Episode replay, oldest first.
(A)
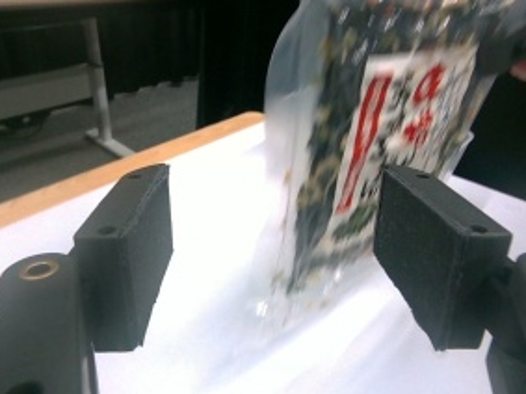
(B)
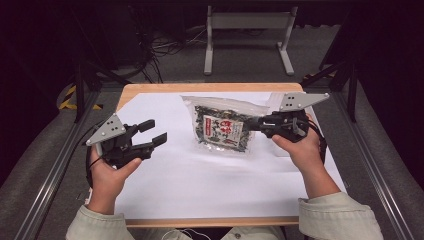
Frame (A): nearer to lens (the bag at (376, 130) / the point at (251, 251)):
The bag at (376, 130)
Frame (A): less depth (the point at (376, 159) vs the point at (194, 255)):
The point at (376, 159)
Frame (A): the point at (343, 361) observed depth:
32.2 centimeters
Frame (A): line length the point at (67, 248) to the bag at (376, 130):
32.6 centimeters
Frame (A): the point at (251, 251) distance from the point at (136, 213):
34.7 centimeters
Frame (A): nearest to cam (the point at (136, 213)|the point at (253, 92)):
The point at (136, 213)
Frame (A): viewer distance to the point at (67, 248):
39.5 centimeters
